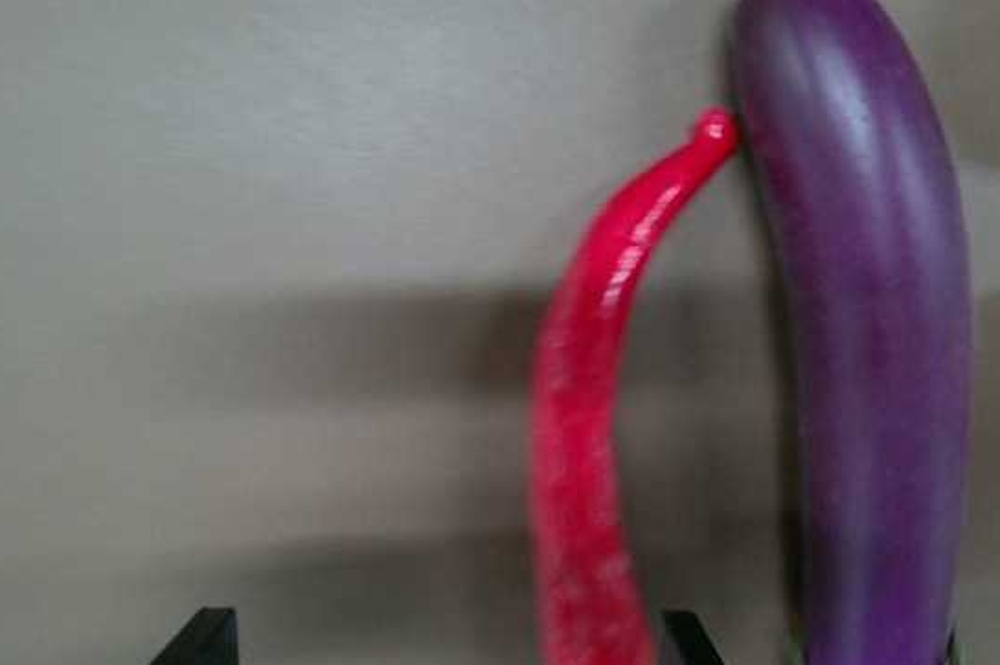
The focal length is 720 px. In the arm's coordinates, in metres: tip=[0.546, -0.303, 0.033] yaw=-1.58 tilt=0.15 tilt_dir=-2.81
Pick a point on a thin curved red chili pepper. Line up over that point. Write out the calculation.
Thin curved red chili pepper: pixel (596, 643)
Spot straight below the gripper: (451, 537)
Gap right in the picture ≈ 0.039 m
Gap up in the picture ≈ -0.024 m
Picture right, in the arm's axes = (cos(yaw), sin(yaw)) = (cos(-1.58), sin(-1.58)) = (-0.009, -1.000)
Picture up, in the arm's axes = (-sin(yaw), cos(yaw)) = (1.000, -0.009)
Move = gap right × picture right + gap up × picture up = 0.039 × (-0.009, -1.000) + (-0.024) × (1.000, -0.009) = (-0.024, -0.039) m
Target = tip + move = (0.546, -0.303) + (-0.024, -0.039) = (0.522, -0.342) m
Distance to move = √((-0.024)² + (-0.039)²) = 0.046 m
Lined up before moving (within 0.02 m)? 0.046 ≥ 0.02, so no
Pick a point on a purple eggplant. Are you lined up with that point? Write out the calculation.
Purple eggplant: pixel (846, 142)
Spot straight below the gripper: (451, 537)
Gap right in the picture ≈ 0.091 m
Gap up in the picture ≈ 0.107 m
Picture right, in the arm's axes = (cos(yaw), sin(yaw)) = (cos(-1.58), sin(-1.58)) = (-0.009, -1.000)
Picture up, in the arm's axes = (-sin(yaw), cos(yaw)) = (1.000, -0.009)
Move = gap right × picture right + gap up × picture up = 0.091 × (-0.009, -1.000) + 0.107 × (1.000, -0.009) = (0.106, -0.092) m
Target = tip + move = (0.546, -0.303) + (0.106, -0.092) = (0.652, -0.395) m
Distance to move = √(0.106² + (-0.092)²) = 0.140 m
Lined up (within 0.02 m)? 0.140 ≥ 0.02, so no
